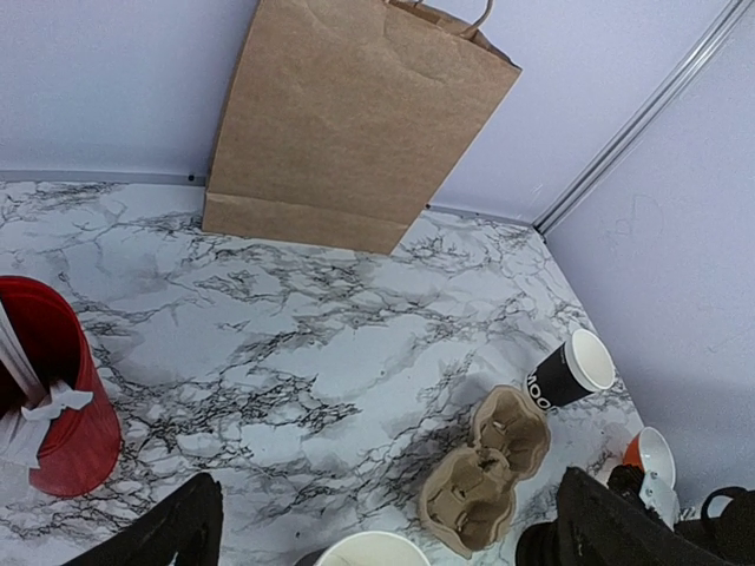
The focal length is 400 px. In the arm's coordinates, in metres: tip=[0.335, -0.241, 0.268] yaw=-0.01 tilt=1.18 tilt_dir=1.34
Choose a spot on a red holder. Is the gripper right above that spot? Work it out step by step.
Red holder: pixel (92, 446)
Going straight down, the gripper lands at: (244, 538)
Offset right in the picture ≈ -0.120 m
Offset up in the picture ≈ 0.032 m
Picture right, in the arm's axes = (cos(yaw), sin(yaw)) = (cos(-0.01), sin(-0.01)) = (1.000, -0.010)
Picture up, in the arm's axes = (-sin(yaw), cos(yaw)) = (0.010, 1.000)
Move = offset right · picture right + offset up · picture up = -0.120 · (1.000, -0.010) + 0.032 · (0.010, 1.000) = (-0.120, 0.033) m
New position = tip + move = (0.335, -0.241) + (-0.120, 0.033) = (0.215, -0.208) m
Length of the move = √((-0.120)² + 0.033²) = 0.124 m
Lined up (within 0.02 m)? 0.124 ≥ 0.02, so no
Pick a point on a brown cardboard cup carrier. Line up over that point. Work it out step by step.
Brown cardboard cup carrier: pixel (485, 478)
Going straight down, the gripper lands at: (244, 538)
Offset right in the picture ≈ 0.225 m
Offset up in the picture ≈ 0.070 m
Picture right, in the arm's axes = (cos(yaw), sin(yaw)) = (cos(-0.01), sin(-0.01)) = (1.000, -0.010)
Picture up, in the arm's axes = (-sin(yaw), cos(yaw)) = (0.010, 1.000)
Move = offset right · picture right + offset up · picture up = 0.225 · (1.000, -0.010) + 0.070 · (0.010, 1.000) = (0.226, 0.068) m
New position = tip + move = (0.335, -0.241) + (0.226, 0.068) = (0.561, -0.173) m
Length of the move = √(0.226² + 0.068²) = 0.236 m
Lined up before the move (within 0.02 m)? 0.236 ≥ 0.02, so no
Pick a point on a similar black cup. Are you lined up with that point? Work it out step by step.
Similar black cup: pixel (565, 377)
Going straight down, the gripper lands at: (244, 538)
Offset right in the picture ≈ 0.341 m
Offset up in the picture ≈ 0.187 m
Picture right, in the arm's axes = (cos(yaw), sin(yaw)) = (cos(-0.01), sin(-0.01)) = (1.000, -0.010)
Picture up, in the arm's axes = (-sin(yaw), cos(yaw)) = (0.010, 1.000)
Move = offset right · picture right + offset up · picture up = 0.341 · (1.000, -0.010) + 0.187 · (0.010, 1.000) = (0.343, 0.184) m
New position = tip + move = (0.335, -0.241) + (0.343, 0.184) = (0.678, -0.057) m
Length of the move = √(0.343² + 0.184²) = 0.389 m
Lined up (within 0.02 m)? 0.389 ≥ 0.02, so no
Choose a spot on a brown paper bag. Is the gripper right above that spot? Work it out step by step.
Brown paper bag: pixel (348, 118)
Going straight down, the gripper lands at: (244, 538)
Offset right in the picture ≈ -0.001 m
Offset up in the picture ≈ 0.336 m
Picture right, in the arm's axes = (cos(yaw), sin(yaw)) = (cos(-0.01), sin(-0.01)) = (1.000, -0.010)
Picture up, in the arm's axes = (-sin(yaw), cos(yaw)) = (0.010, 1.000)
Move = offset right · picture right + offset up · picture up = -0.001 · (1.000, -0.010) + 0.336 · (0.010, 1.000) = (0.002, 0.336) m
New position = tip + move = (0.335, -0.241) + (0.002, 0.336) = (0.337, 0.095) m
Length of the move = √(0.002² + 0.336²) = 0.336 m
Lined up (within 0.02 m)? 0.336 ≥ 0.02, so no
